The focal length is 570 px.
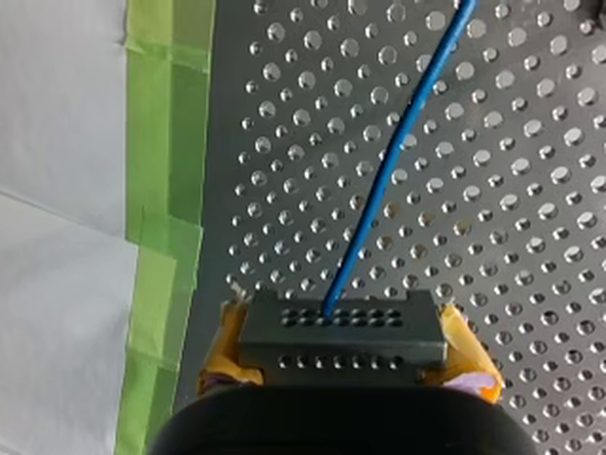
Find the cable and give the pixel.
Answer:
(385, 181)

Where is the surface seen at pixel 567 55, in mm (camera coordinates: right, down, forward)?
(127, -82, 270)

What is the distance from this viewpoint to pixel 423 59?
0.287m

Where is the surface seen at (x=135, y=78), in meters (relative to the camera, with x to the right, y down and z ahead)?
(-0.096, -0.085, 0.336)

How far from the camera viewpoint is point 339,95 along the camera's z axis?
307 mm

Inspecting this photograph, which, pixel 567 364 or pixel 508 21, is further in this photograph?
pixel 567 364

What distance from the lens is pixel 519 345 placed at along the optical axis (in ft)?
1.078

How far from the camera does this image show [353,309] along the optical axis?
121 mm

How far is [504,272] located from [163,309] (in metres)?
0.222

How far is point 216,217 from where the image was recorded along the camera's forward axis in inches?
13.89

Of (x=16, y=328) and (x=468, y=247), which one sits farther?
(x=16, y=328)

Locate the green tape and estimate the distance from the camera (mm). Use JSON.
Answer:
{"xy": [165, 143], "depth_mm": 345}

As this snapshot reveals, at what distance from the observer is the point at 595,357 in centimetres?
31.8

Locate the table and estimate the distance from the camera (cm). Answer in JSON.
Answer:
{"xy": [593, 237], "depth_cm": 29.6}

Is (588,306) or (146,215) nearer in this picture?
(588,306)

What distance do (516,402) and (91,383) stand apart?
304 millimetres

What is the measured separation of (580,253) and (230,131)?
0.677 feet

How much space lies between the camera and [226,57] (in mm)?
317

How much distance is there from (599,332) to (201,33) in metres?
0.276

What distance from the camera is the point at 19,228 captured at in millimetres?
401

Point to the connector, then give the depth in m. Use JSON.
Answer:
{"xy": [345, 327], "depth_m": 0.116}
